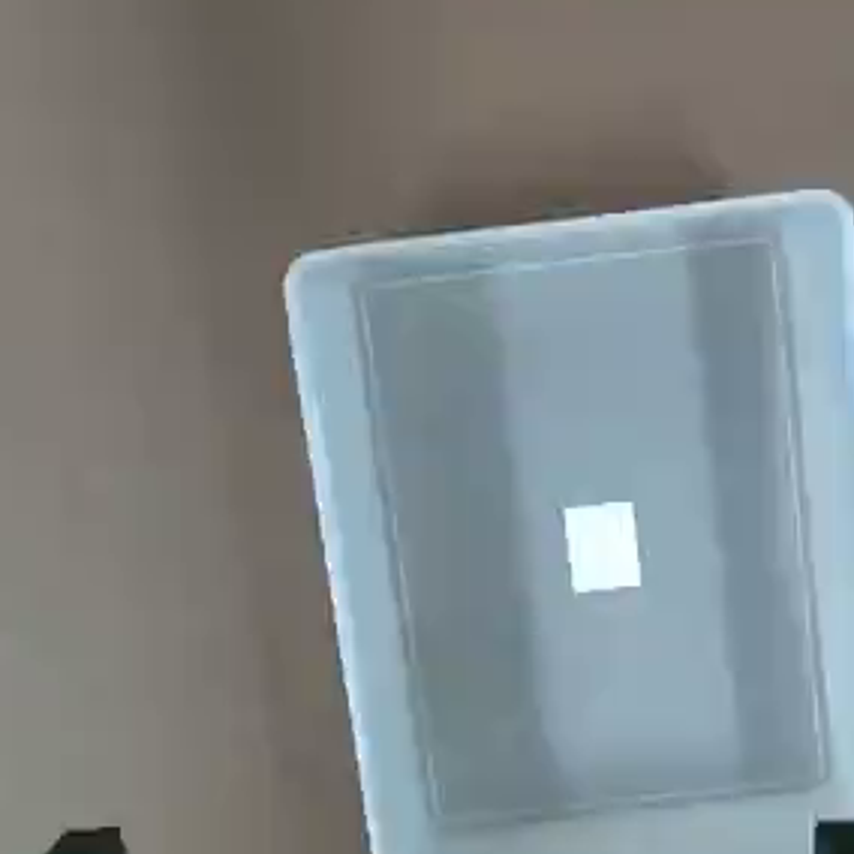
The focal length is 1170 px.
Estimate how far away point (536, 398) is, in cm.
59.1
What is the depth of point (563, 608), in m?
0.606
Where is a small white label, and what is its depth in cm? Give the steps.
Position in the image: (605, 560)
Edge pixels: (598, 507), (606, 590)
Size in the image = √((606 − 598)² + (590 − 507)²) = 83 px
Physical size ≈ 4.4 cm
Distance from the camera = focal length × physical size / size in the image = 1170 × 4.4 / 83 = 62.0 cm
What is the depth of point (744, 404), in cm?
59.0
